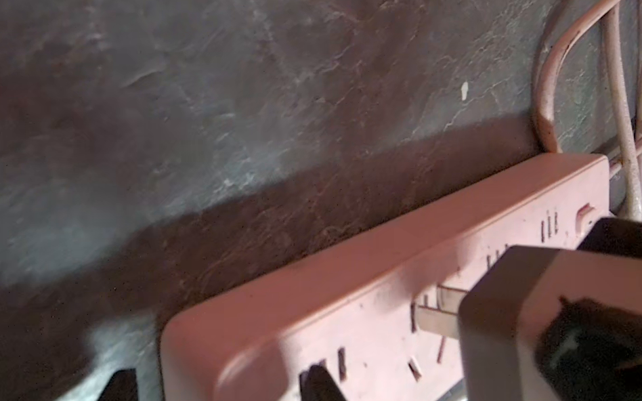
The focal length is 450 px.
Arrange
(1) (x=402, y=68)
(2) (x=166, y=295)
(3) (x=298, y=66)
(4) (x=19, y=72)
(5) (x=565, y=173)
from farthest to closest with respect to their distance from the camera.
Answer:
(5) (x=565, y=173), (1) (x=402, y=68), (3) (x=298, y=66), (2) (x=166, y=295), (4) (x=19, y=72)

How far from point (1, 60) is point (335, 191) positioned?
0.339ft

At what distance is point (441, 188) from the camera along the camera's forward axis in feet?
0.656

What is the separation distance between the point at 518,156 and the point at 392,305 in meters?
0.146

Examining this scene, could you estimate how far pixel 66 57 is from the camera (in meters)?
0.084

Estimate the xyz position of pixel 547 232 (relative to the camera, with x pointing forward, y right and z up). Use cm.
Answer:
(20.0, 8.2, -0.9)

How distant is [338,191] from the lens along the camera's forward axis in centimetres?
15.4

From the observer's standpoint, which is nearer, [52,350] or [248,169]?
[52,350]

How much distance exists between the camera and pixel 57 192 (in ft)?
0.287

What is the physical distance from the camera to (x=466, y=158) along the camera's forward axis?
21.2cm

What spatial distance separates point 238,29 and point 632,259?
4.12 inches

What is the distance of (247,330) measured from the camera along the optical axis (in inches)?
4.08

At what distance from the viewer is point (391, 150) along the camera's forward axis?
17.2 cm

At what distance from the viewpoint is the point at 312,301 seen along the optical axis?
0.379ft

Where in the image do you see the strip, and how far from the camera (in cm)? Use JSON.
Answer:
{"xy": [347, 292], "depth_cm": 12.0}

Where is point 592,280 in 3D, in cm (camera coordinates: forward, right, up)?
(11.7, 5.6, -1.5)

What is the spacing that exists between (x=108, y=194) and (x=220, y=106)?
0.036 metres

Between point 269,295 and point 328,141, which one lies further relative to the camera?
point 328,141
